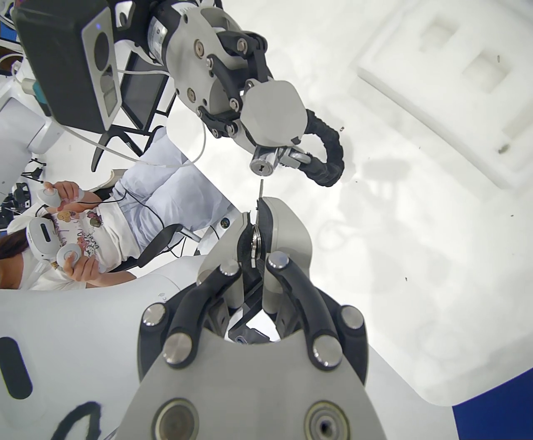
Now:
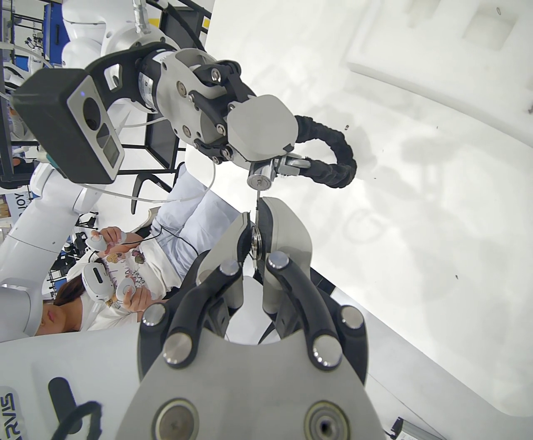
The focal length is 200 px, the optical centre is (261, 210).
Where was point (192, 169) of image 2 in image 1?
[173, 136]
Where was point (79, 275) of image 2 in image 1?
[23, 229]
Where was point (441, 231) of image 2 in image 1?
[402, 239]
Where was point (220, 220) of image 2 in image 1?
[194, 195]
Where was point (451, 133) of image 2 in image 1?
[430, 156]
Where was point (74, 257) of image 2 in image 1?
[11, 211]
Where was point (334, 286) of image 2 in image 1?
hidden
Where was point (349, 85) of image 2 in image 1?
[352, 89]
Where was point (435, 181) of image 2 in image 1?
[407, 195]
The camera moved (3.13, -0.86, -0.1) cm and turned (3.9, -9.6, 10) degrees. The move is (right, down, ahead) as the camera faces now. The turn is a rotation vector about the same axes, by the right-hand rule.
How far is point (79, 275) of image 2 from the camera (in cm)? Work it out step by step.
Same point in image 1: (23, 229)
Lens distortion: too large to triangulate
Depth by eye ≈ 68.3 cm
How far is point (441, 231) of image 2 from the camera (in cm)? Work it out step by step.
Same point in image 1: (402, 239)
Lens distortion: too large to triangulate
Depth by eye ≈ 30.3 cm
